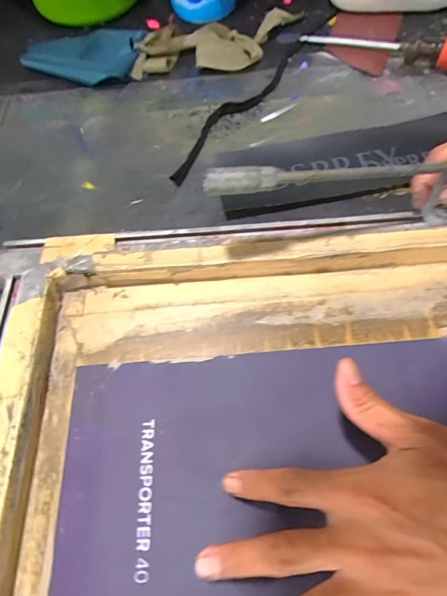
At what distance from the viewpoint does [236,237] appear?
0.326 metres

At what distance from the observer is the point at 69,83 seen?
46.1 cm

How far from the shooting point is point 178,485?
0.851ft

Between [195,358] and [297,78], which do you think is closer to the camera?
[195,358]

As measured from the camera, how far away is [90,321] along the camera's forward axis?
0.321 meters

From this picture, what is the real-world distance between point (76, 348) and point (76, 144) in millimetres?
252

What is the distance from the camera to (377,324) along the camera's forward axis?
1.004 ft

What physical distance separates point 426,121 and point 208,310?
12.60 inches

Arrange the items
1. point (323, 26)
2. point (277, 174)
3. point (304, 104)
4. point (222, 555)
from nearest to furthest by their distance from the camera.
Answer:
point (222, 555) < point (277, 174) < point (304, 104) < point (323, 26)

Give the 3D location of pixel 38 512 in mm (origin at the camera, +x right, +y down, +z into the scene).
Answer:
(-128, 148, 254)

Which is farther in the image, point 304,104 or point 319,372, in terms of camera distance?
point 304,104

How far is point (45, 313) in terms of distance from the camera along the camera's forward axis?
301 mm

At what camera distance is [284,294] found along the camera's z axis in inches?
12.77

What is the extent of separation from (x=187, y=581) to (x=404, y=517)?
0.143 m

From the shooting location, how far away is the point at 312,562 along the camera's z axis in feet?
0.640

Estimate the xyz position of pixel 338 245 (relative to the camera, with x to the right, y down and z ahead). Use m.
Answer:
(0.099, -0.045, 0.315)

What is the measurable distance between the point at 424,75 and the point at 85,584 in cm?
60.1

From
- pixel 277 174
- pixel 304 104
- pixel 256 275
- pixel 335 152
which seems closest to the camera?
pixel 277 174

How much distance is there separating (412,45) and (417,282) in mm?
319

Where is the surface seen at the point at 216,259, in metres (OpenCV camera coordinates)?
(-0.006, -0.033, 0.315)

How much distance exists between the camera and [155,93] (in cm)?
46.2

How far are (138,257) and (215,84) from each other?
279 millimetres

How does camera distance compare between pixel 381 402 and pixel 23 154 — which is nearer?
pixel 381 402
